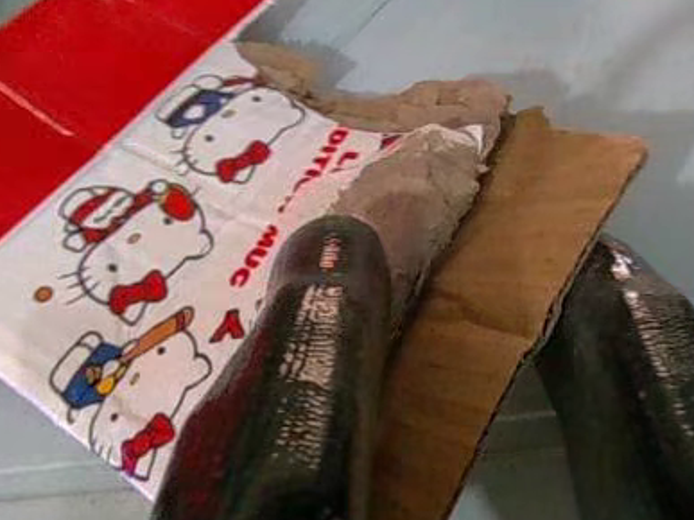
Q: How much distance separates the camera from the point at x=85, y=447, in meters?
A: Its depth is about 0.123 meters.
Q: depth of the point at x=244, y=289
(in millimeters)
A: Depth: 124 millimeters.
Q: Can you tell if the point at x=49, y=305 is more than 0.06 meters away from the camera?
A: yes
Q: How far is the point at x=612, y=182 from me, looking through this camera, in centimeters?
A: Close to 10.1 centimeters.
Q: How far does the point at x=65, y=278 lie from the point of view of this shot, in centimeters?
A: Close to 13.8 centimeters.
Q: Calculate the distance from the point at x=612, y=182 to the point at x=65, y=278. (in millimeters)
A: It's about 98 millimeters.
